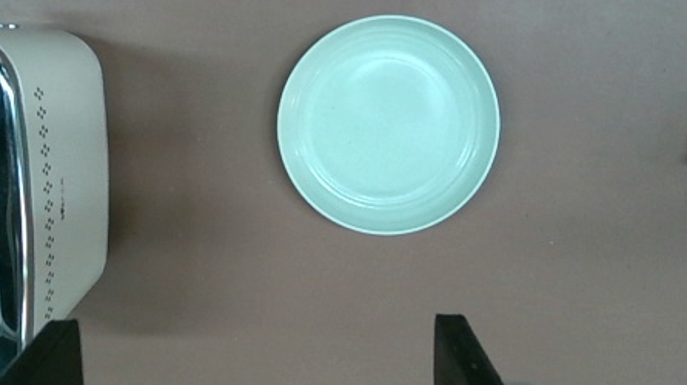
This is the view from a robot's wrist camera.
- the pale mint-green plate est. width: 199 millimetres
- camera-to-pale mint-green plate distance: 549 millimetres
